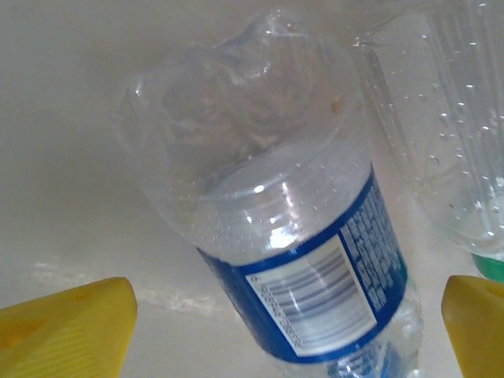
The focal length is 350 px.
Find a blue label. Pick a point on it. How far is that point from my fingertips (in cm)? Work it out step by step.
Where the fingertips would meet: at (288, 295), depth ≈ 9.4 cm
Blue label: at (315, 300), depth ≈ 8.4 cm
Ahead = object depth − fingertip depth = 8.4 − 9.4 = -1.0 cm
Right of the fingertips ≈ 0.7 cm
Down from the fingertips ≈ -0.2 cm
Total distance = √(ahead² + right² + down²) = √((-1.0)² + 0.7² + (-0.2)²) = 1.2 cm
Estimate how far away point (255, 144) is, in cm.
12.2
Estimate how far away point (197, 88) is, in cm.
11.5
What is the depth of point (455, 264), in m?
0.19
